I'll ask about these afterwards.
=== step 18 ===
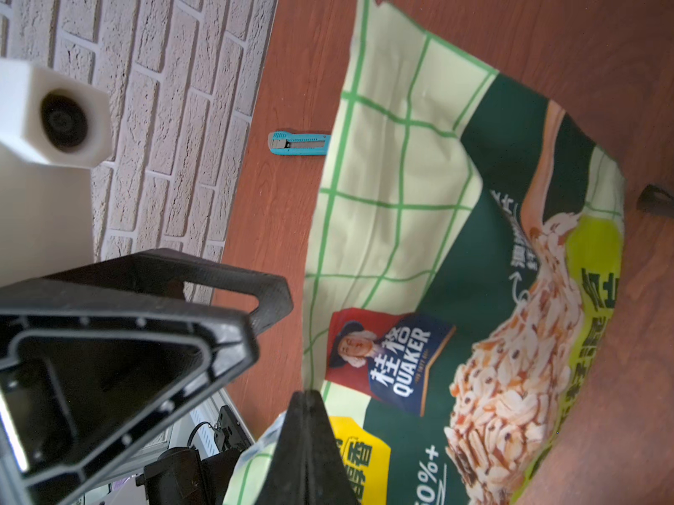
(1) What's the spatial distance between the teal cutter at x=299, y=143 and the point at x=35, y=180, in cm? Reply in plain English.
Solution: Approximately 34.8cm.
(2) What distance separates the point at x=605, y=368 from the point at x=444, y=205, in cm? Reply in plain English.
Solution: Roughly 18.7cm.
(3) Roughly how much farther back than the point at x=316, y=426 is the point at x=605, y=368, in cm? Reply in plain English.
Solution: 12.1cm behind.
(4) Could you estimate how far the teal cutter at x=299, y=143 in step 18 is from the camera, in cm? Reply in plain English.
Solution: Roughly 41.8cm.
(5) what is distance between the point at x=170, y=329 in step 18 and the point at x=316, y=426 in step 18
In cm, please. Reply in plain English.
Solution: Somewhere around 5.2cm.
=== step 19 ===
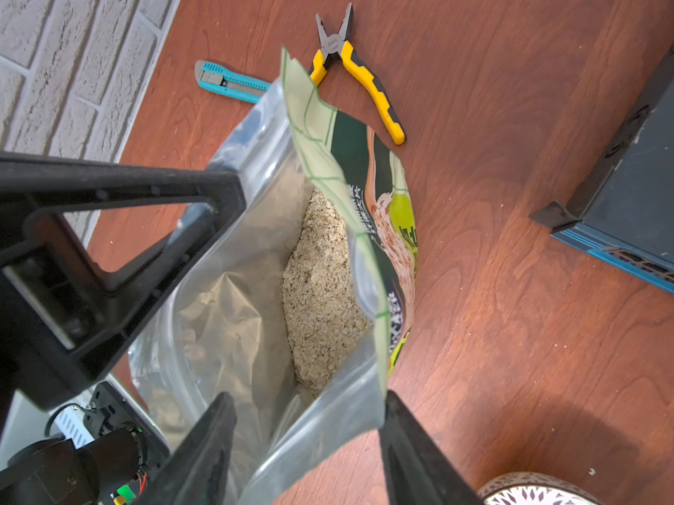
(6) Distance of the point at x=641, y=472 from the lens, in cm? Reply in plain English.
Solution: That's 23.7cm.
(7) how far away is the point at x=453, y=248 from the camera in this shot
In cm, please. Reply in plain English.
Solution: Its depth is about 28.3cm.
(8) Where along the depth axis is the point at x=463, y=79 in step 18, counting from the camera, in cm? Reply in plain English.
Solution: The point at x=463, y=79 in step 18 sits about 8.8cm away.
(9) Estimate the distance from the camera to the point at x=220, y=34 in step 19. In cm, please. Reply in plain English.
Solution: 38.7cm, roughly.
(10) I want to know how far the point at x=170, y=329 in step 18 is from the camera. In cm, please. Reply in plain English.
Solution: 8.5cm, roughly.
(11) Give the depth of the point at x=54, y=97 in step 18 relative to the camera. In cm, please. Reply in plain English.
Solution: I'd estimate 9.5cm.
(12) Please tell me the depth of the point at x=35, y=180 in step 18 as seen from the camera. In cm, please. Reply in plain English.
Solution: Somewhere near 9.9cm.
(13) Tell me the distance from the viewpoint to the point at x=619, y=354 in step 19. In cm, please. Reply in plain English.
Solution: Around 24.5cm.
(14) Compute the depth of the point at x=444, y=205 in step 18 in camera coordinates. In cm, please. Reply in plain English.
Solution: That's 9.4cm.
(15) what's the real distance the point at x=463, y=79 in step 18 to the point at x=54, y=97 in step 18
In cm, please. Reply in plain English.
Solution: Close to 14.3cm.
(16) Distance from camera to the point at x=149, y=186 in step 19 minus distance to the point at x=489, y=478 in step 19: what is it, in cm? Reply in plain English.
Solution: Looks like -17.1cm.
